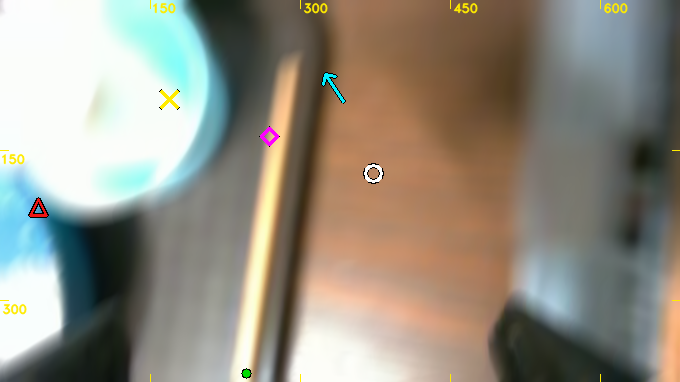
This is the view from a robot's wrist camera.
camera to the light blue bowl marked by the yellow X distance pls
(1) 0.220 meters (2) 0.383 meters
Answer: (1) 0.220 meters
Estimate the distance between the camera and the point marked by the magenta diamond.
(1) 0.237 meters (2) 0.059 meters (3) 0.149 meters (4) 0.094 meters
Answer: (1) 0.237 meters
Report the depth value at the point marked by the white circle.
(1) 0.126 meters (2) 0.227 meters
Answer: (2) 0.227 meters
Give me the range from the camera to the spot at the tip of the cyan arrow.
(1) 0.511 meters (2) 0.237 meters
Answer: (2) 0.237 meters
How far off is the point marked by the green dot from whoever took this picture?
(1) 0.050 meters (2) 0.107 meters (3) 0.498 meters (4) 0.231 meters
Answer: (4) 0.231 meters
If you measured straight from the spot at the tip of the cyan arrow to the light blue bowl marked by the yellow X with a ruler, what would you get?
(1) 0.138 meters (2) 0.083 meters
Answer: (2) 0.083 meters
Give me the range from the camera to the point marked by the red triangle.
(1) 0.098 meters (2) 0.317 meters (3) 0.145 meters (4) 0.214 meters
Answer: (4) 0.214 meters
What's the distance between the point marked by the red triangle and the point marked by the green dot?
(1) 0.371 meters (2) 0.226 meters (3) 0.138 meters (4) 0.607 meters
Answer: (3) 0.138 meters
